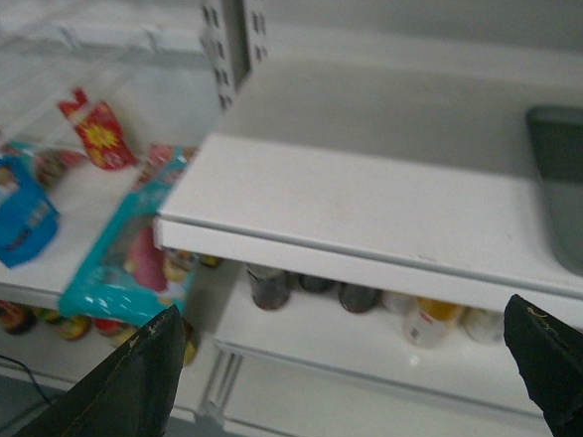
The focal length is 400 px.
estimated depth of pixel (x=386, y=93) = 528 mm
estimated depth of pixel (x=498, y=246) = 354 mm
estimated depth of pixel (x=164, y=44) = 633 mm
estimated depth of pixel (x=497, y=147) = 448 mm
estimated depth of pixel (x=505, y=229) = 365 mm
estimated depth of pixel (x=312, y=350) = 615 mm
